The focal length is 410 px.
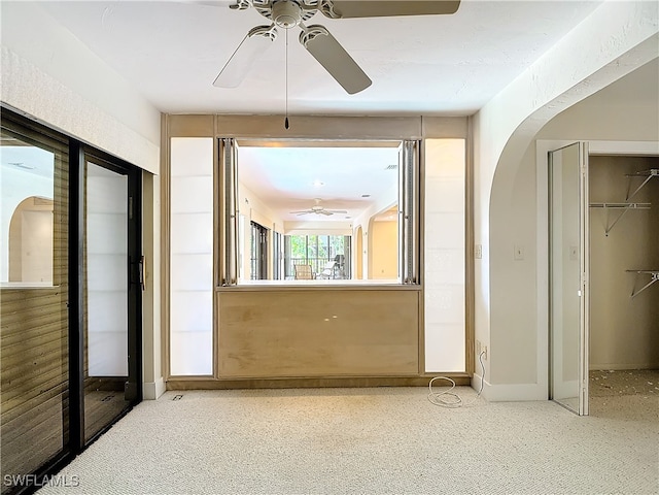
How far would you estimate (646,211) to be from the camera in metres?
4.18

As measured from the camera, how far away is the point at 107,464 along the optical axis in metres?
2.34

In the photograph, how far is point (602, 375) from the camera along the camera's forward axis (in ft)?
12.9

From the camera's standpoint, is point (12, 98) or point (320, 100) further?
point (320, 100)

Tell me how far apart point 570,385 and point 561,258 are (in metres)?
0.97

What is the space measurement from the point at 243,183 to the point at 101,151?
3.61m

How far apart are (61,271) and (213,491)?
1.51m

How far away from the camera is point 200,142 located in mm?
3582

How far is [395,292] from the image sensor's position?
12.1 ft

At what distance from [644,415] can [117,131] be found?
4.23 m

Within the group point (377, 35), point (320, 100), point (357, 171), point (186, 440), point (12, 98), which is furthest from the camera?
point (357, 171)

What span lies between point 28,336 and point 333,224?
12142mm

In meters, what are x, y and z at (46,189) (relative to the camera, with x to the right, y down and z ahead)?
(-1.58, -0.33, 2.28)

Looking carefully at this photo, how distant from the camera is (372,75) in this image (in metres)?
2.74

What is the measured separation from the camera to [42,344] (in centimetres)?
223

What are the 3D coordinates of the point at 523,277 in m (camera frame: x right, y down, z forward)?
(1.58, 0.25, 3.33)

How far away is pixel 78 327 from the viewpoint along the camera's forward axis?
7.99 ft

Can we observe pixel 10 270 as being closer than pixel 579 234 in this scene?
Yes

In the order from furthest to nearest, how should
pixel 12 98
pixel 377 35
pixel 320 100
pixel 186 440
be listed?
pixel 320 100 → pixel 186 440 → pixel 377 35 → pixel 12 98

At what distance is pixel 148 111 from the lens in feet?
10.7

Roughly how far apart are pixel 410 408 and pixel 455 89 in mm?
2436

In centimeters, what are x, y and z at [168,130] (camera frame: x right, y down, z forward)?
(-140, -101, 354)

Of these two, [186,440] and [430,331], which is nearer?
[186,440]
